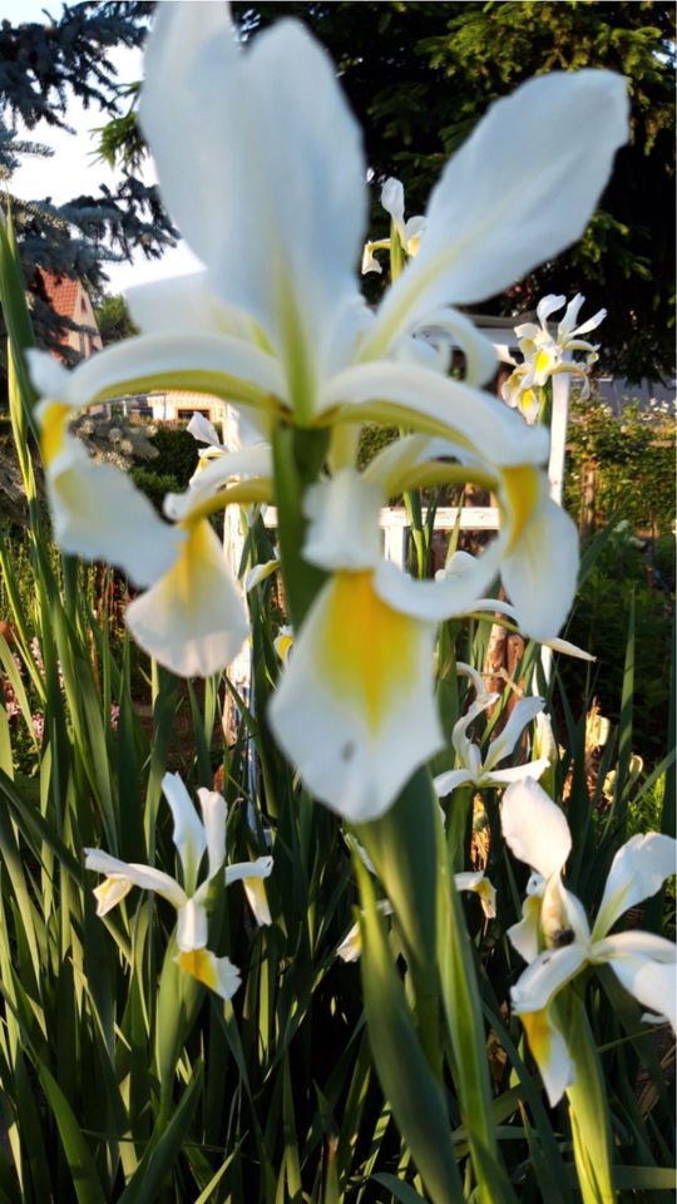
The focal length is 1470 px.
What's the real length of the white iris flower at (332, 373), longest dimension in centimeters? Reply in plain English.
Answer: Judging from the image, the white iris flower at (332, 373) is about 12.0 centimetres long.
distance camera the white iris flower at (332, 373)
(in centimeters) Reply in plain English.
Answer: Measured from the camera, the white iris flower at (332, 373) is 24.2 centimetres away.
